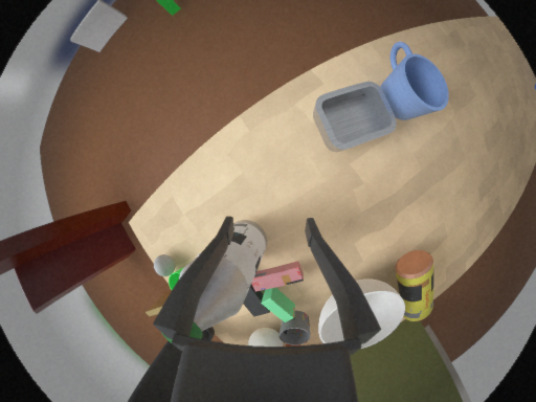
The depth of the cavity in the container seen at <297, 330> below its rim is 4.3 centimetres.
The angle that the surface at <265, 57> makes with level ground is 0°.
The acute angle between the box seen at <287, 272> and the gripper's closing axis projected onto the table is 22°.
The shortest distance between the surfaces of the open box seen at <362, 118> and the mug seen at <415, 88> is 1.5 centimetres.
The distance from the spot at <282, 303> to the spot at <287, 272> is 5.9 centimetres.
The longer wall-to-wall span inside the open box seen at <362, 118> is 8.1 centimetres.
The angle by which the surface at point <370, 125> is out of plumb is 90°.
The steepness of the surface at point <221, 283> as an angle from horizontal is 63°.
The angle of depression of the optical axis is 76°.
